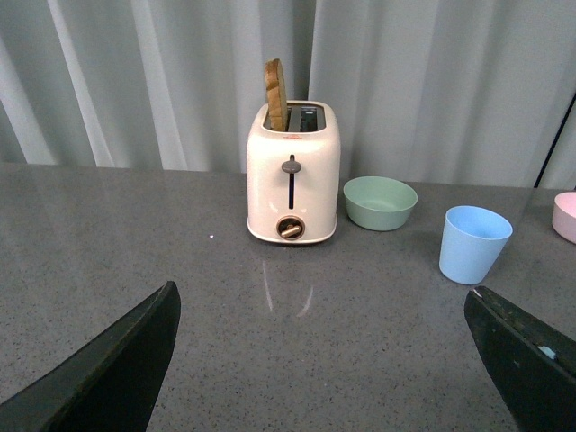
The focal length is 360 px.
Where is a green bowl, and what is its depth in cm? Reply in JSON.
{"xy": [380, 202], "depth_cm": 64.7}
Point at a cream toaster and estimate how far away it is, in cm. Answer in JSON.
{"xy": [292, 175], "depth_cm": 45.6}
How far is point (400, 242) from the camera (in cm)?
55.1
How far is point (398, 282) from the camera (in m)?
0.473
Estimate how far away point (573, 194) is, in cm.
60.9
